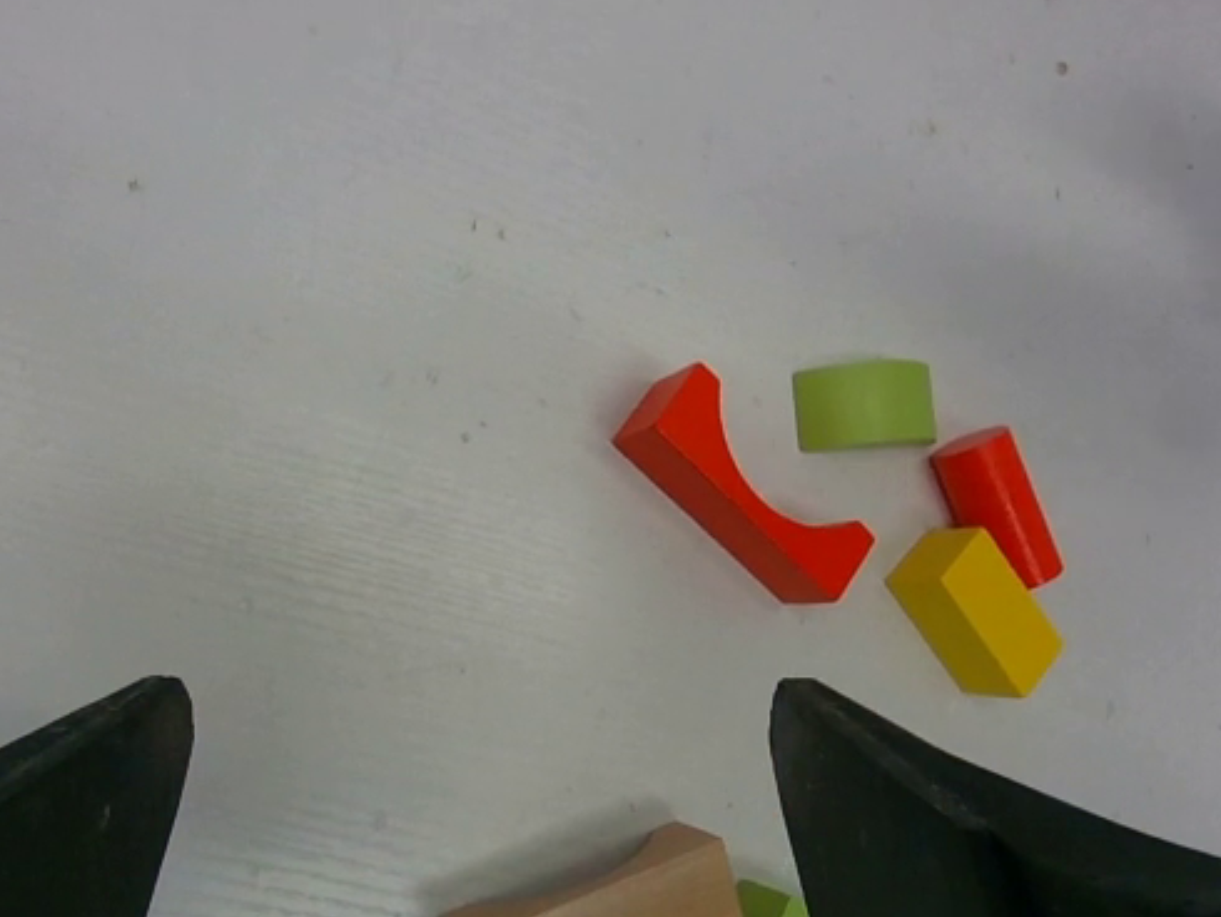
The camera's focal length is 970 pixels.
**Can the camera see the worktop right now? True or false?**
True

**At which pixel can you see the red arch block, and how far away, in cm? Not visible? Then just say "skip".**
(738, 487), 26.3 cm

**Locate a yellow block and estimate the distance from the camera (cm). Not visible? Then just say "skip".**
(975, 611), 29.3 cm

